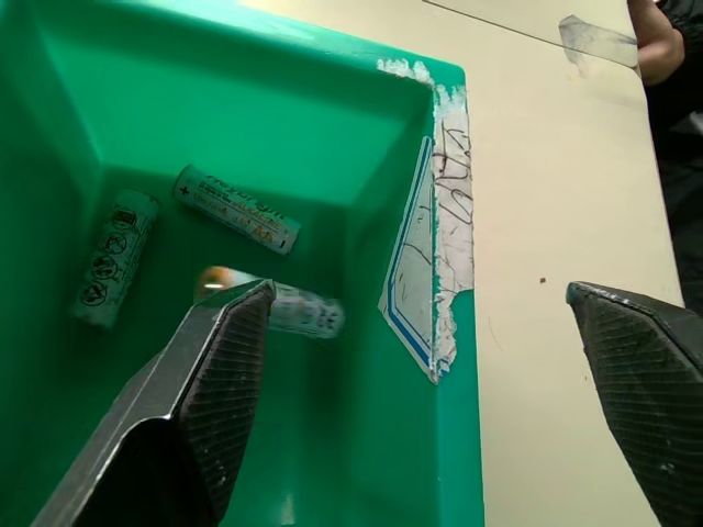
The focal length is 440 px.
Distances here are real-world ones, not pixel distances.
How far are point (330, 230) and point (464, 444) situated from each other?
119mm

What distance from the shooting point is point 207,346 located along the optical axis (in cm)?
6.6

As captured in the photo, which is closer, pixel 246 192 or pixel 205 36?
pixel 205 36

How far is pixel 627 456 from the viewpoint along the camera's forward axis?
7.5 centimetres

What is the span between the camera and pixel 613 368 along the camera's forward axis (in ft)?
0.262

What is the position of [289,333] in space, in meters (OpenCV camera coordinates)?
(-0.023, 0.028, 0.175)

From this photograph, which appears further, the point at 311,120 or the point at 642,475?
the point at 311,120

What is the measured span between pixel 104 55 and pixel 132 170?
0.062m

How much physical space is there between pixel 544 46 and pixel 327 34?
0.235 m

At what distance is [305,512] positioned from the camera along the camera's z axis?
0.504ft

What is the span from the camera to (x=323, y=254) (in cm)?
19.4

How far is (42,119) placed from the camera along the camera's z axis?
0.127 metres

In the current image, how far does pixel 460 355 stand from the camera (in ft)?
0.349

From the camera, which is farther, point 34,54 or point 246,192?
point 246,192

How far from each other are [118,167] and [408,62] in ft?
0.406

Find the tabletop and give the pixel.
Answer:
(549, 164)

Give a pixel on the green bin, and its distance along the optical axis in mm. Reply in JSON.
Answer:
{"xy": [220, 88], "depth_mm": 134}

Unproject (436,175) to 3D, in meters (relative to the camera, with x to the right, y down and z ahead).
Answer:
(0.026, -0.025, 0.123)

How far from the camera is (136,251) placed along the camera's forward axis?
0.164 metres
